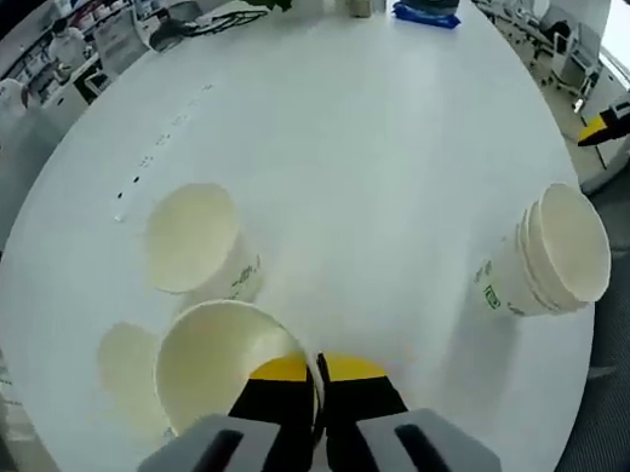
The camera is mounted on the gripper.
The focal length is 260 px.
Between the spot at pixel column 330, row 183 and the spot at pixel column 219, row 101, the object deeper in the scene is the spot at pixel column 219, row 101.
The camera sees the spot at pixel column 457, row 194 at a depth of 22.1 cm.
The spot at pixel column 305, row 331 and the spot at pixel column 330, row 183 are 13.5 cm apart.
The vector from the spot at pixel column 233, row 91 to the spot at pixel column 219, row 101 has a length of 2.7 cm.
